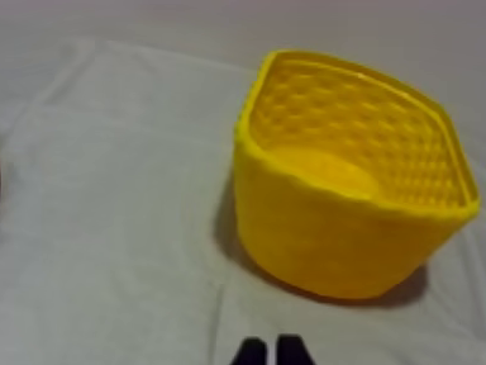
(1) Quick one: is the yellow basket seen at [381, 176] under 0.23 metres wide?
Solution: yes
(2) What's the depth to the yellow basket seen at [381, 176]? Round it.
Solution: Its depth is about 19 inches.
